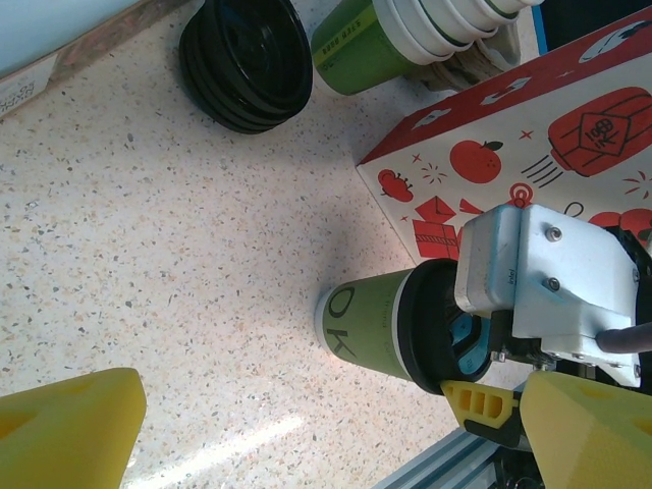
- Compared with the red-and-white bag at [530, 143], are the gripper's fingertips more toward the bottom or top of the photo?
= bottom
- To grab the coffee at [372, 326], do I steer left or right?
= right
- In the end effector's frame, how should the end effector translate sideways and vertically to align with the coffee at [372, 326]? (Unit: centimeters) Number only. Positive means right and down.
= [+2.7, +9.4]
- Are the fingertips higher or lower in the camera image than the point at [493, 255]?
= lower
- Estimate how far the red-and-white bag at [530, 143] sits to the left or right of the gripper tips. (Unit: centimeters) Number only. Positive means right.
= +13.4
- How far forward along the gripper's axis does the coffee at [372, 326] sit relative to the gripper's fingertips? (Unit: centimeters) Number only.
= 14.1
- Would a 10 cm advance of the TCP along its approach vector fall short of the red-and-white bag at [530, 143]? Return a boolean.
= true
